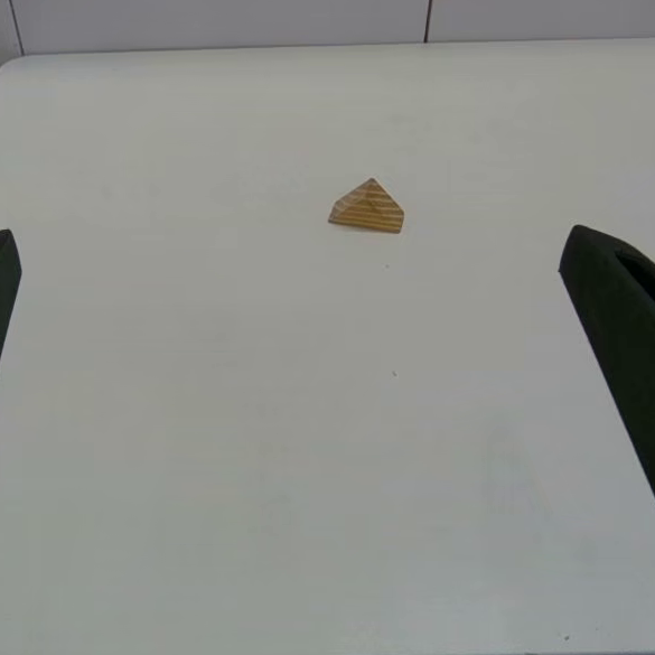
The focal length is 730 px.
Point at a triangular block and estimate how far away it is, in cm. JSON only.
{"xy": [364, 208], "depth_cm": 47.8}
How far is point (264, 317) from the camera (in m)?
0.420
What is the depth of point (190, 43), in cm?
70.6
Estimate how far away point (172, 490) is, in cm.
33.3
